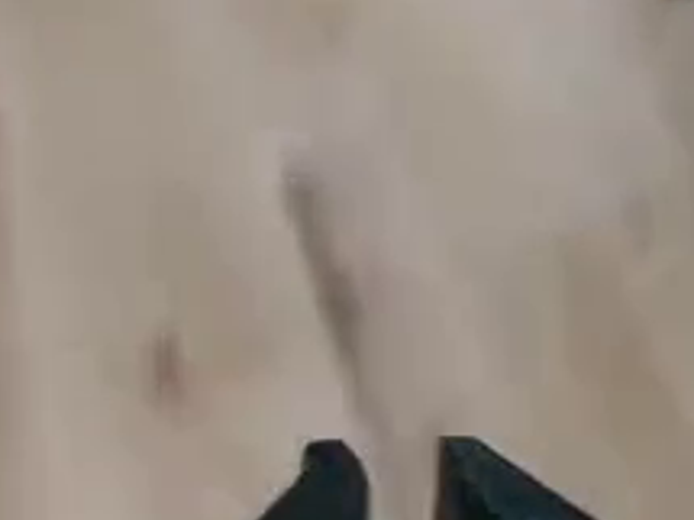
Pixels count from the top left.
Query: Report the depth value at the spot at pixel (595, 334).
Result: 12 inches.
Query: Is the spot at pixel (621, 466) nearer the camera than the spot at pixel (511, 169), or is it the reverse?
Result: The spot at pixel (621, 466).
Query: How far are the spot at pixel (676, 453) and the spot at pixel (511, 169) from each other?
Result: 4 inches.
